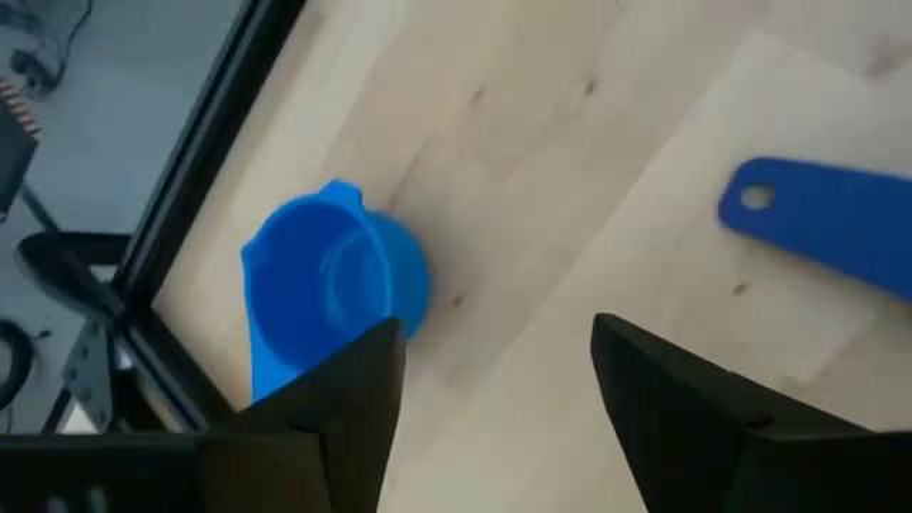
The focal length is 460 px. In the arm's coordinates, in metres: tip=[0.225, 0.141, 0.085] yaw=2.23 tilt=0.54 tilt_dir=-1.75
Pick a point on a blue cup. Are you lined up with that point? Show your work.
Blue cup: at (334, 262)
Going straight down, the gripper lands at: (568, 313)
Error right in the image ≈ -0.119 m
Error up in the image ≈ 0.024 m
Image right, in the arm's axes = (cos(yaw), sin(yaw)) = (cos(2.23), sin(2.23)) = (-0.612, 0.790)
Image up, in the arm's axes = (-sin(yaw), cos(yaw)) = (-0.790, -0.612)
Move = error right · image right + error up · image up = -0.119 · (-0.612, 0.790) + 0.024 · (-0.790, -0.612) = (0.054, -0.109) m
Goal = tip + move = (0.225, 0.141) + (0.054, -0.109) = (0.279, 0.032) m
Length of the move = √(0.054² + (-0.109)²) = 0.122 m
Lined up (within 0.02 m)? 0.122 ≥ 0.02, so no
